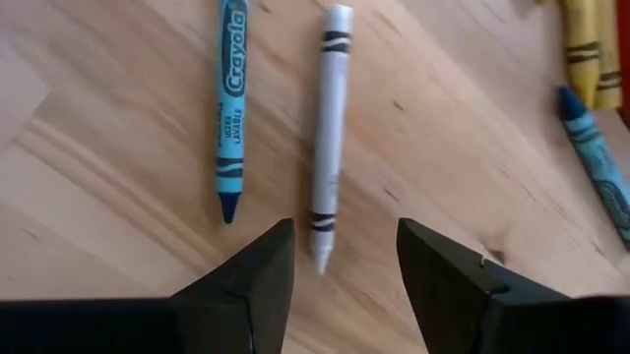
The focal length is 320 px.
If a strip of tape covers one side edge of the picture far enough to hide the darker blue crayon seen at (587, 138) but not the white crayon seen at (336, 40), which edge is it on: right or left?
right
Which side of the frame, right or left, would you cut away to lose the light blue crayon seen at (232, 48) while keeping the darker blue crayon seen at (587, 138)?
left
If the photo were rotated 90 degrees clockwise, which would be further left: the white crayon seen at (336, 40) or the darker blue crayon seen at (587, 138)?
the darker blue crayon
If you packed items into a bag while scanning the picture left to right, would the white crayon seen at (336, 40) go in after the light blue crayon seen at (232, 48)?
yes
